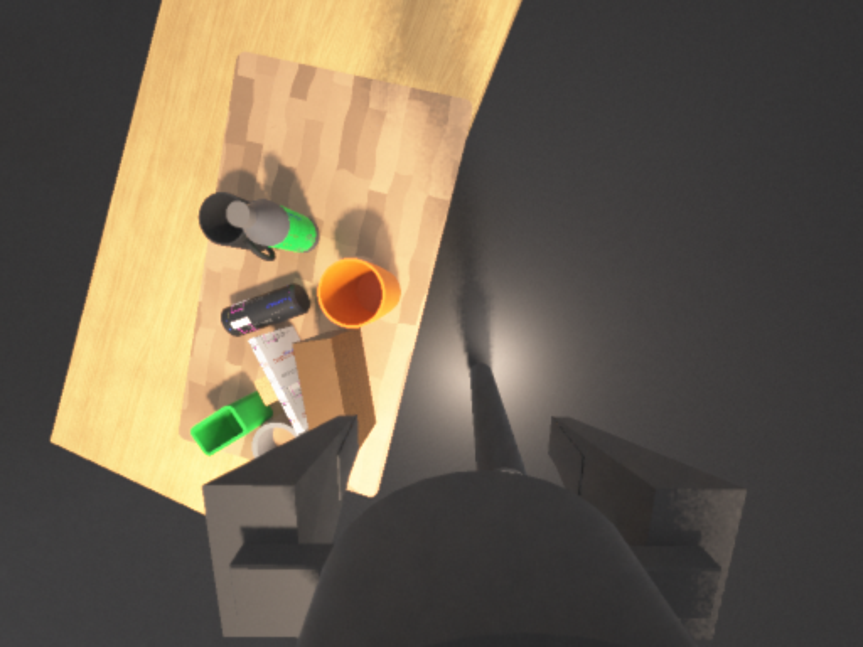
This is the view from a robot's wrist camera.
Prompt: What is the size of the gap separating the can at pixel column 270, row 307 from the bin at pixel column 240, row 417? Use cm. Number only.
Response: 10.4

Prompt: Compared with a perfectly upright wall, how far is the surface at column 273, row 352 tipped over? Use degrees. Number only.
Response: 18

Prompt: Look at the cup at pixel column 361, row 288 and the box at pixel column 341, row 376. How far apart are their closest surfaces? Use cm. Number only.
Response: 2.4

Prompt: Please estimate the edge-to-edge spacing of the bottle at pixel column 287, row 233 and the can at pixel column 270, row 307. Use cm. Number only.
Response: 5.0

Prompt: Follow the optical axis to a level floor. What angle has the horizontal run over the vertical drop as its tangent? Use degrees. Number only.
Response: 8

